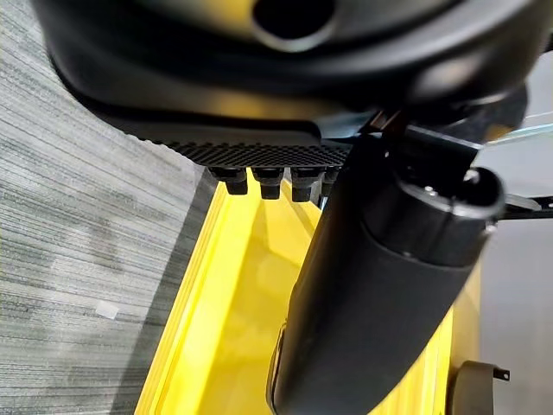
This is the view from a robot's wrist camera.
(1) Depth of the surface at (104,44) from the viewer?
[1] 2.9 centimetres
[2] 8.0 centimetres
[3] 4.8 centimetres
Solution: 3
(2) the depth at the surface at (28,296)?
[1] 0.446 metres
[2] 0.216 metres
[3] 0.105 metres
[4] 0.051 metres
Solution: 1
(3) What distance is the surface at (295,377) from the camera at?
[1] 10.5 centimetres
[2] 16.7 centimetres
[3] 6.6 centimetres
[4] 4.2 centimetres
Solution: 1
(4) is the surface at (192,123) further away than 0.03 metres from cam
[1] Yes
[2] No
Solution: 1
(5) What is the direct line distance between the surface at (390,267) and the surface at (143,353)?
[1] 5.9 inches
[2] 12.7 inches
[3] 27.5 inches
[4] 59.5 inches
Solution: 3
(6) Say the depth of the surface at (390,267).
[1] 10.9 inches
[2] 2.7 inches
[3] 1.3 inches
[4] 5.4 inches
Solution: 2
